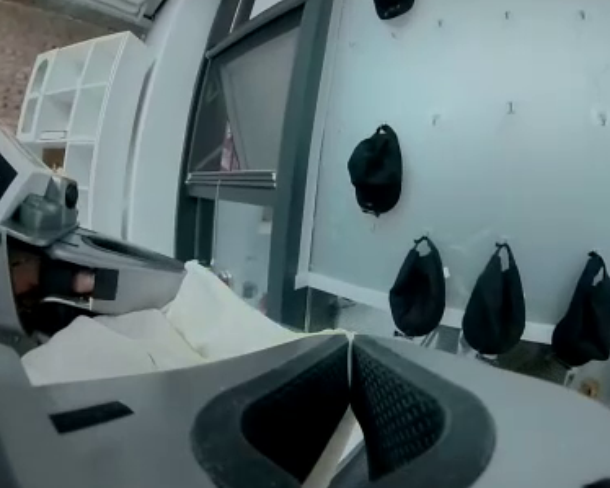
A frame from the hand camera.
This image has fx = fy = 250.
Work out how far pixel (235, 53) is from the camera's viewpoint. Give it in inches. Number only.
44.7
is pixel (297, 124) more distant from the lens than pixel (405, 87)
Yes
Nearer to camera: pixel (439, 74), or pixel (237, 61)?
pixel (439, 74)
